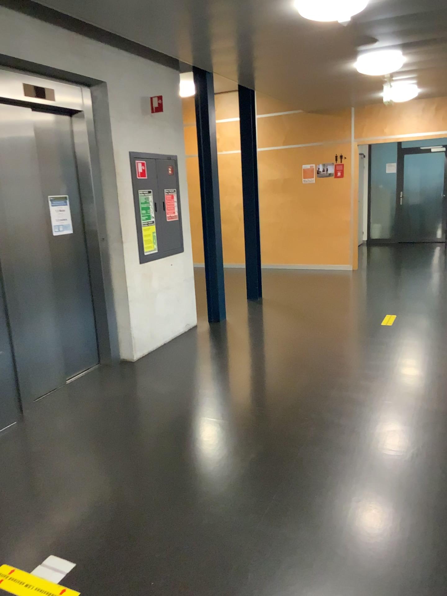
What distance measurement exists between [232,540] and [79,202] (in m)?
2.90

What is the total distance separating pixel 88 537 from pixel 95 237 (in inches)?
101

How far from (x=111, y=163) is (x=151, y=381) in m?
1.80

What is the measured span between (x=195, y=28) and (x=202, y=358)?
8.52 feet

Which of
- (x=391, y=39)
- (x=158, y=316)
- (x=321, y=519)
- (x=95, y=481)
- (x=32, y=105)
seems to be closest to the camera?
(x=321, y=519)

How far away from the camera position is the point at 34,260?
3564 mm

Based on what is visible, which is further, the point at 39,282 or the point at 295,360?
the point at 295,360

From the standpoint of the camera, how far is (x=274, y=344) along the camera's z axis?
14.9 ft

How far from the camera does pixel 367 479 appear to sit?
7.97 ft

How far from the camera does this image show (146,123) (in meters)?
4.46

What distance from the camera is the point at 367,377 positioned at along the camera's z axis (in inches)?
146

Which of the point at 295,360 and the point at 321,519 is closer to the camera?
the point at 321,519

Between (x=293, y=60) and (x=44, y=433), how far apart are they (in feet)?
12.2

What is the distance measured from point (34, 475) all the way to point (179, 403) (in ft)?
3.61

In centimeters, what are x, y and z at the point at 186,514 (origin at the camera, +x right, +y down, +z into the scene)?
(-16, 101, 225)

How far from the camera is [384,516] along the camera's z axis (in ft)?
7.07

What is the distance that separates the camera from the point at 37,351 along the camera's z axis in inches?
141

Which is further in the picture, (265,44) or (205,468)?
(265,44)

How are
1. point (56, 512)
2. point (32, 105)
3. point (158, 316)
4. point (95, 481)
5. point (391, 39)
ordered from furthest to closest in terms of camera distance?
point (158, 316)
point (391, 39)
point (32, 105)
point (95, 481)
point (56, 512)

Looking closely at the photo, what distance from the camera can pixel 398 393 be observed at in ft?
11.1

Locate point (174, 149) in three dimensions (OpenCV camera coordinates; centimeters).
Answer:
(-48, -142, 493)

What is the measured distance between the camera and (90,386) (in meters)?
3.81

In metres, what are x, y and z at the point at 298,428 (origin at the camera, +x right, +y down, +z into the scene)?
(0.46, 0.83, 2.98)
